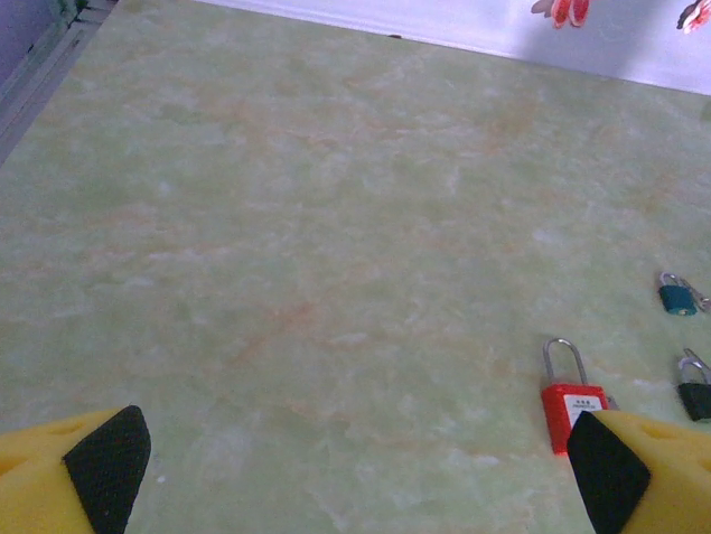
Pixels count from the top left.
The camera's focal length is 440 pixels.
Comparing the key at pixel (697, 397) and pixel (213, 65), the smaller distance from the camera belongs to the key at pixel (697, 397).
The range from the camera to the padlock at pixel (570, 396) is 0.307 m.
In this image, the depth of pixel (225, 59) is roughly 0.489 m.
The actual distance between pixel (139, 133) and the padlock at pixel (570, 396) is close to 0.425 m.
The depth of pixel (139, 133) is 0.407 m.
